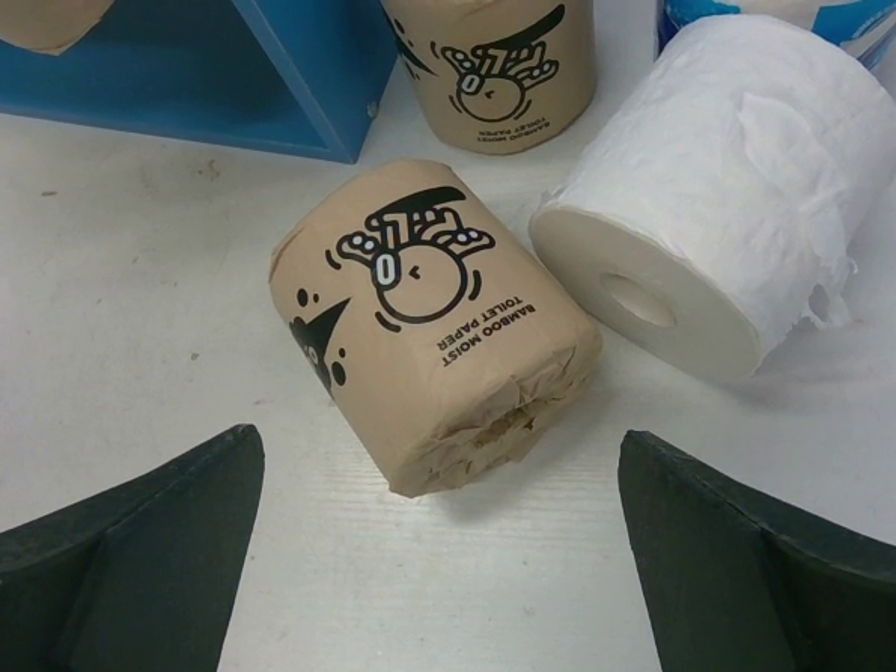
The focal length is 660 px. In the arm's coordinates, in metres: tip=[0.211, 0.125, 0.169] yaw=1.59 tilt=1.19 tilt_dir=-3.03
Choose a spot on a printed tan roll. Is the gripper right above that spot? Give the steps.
Printed tan roll: at (449, 342)
Spot straight below the gripper: (526, 506)
Offset right in the image ≈ -0.014 m
Offset up in the image ≈ 0.049 m
Image right, in the arm's axes = (cos(yaw), sin(yaw)) = (cos(1.59), sin(1.59)) = (-0.019, 1.000)
Image up, in the arm's axes = (-sin(yaw), cos(yaw)) = (-1.000, -0.019)
Move = offset right × image right + offset up × image up = -0.014 × (-0.019, 1.000) + 0.049 × (-1.000, -0.019) = (-0.049, -0.015) m
New position = tip + move = (0.211, 0.125) + (-0.049, -0.015) = (0.162, 0.110) m
Length of the move = √((-0.049)² + (-0.015)²) = 0.051 m
Lined up (within 0.02 m)? 0.051 ≥ 0.02, so no
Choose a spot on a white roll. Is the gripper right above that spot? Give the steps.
White roll: at (697, 222)
Spot straight below the gripper: (526, 506)
Offset right in the image ≈ 0.074 m
Offset up in the image ≈ 0.084 m
Image right, in the arm's axes = (cos(yaw), sin(yaw)) = (cos(1.59), sin(1.59)) = (-0.019, 1.000)
Image up, in the arm's axes = (-sin(yaw), cos(yaw)) = (-1.000, -0.019)
Move = offset right × image right + offset up × image up = 0.074 × (-0.019, 1.000) + 0.084 × (-1.000, -0.019) = (-0.085, 0.072) m
New position = tip + move = (0.211, 0.125) + (-0.085, 0.072) = (0.126, 0.197) m
Length of the move = √((-0.085)² + 0.072²) = 0.111 m
Lined up (within 0.02 m)? 0.111 ≥ 0.02, so no
